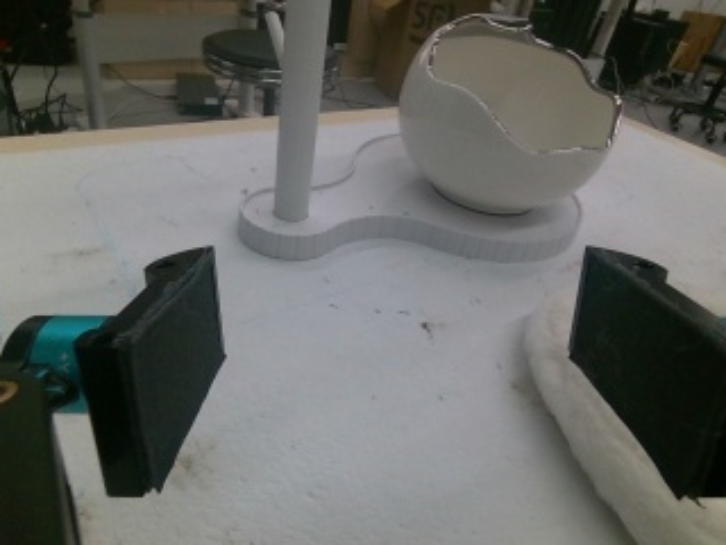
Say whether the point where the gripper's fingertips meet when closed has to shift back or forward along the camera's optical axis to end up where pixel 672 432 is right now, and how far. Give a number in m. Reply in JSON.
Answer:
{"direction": "back", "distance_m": 0.036}

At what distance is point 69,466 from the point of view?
159mm

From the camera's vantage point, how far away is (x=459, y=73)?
339 mm

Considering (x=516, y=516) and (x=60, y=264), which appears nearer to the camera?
(x=516, y=516)

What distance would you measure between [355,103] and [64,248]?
2463 millimetres

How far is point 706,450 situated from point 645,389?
0.045ft

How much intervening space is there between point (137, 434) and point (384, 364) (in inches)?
6.17

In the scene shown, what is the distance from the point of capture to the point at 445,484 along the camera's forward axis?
0.18 metres

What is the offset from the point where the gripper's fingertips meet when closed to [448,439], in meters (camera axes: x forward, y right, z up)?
(0.080, 0.026, -0.058)

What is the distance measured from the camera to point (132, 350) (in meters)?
0.07

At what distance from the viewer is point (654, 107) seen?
314.8cm

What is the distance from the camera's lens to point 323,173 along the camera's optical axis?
1.113 feet

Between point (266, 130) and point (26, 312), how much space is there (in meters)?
0.26

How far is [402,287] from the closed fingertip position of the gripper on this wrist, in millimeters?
156

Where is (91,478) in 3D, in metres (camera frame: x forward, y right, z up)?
(0.158, -0.089, -0.067)

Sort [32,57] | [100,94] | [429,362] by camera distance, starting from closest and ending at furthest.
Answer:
[429,362] → [100,94] → [32,57]

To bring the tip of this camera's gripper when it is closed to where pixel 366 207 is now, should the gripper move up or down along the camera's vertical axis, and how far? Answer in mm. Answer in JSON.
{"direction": "up", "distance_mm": 48}

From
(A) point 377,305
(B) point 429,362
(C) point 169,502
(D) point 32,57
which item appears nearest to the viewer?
(C) point 169,502

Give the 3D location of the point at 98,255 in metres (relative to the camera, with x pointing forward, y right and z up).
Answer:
(0.250, -0.136, 0.009)

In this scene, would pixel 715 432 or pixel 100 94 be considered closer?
pixel 715 432

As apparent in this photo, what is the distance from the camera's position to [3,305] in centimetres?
21.1

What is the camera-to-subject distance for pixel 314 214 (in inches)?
11.45

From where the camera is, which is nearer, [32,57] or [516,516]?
[516,516]

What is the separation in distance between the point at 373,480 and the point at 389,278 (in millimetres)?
122

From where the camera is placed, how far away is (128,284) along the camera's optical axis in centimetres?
23.5

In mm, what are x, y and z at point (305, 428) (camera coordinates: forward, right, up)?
(187, -22, -59)

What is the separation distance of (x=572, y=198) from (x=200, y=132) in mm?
294
